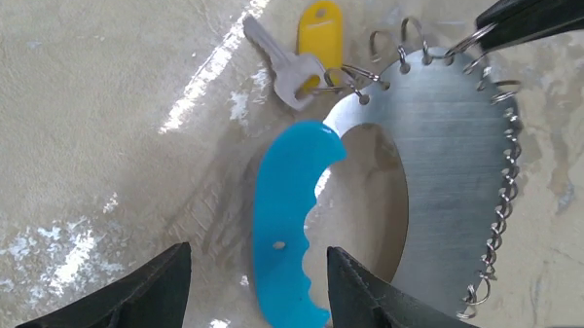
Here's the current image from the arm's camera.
Regarding the picture, is the yellow-tagged key down or up from the blue segment?
Up
Looking across the image horizontally, which side of the yellow-tagged key are the gripper fingers on?
Left
is the blue segment sitting to the left of the fingers? Write 1 for yes and 0 for no.
0
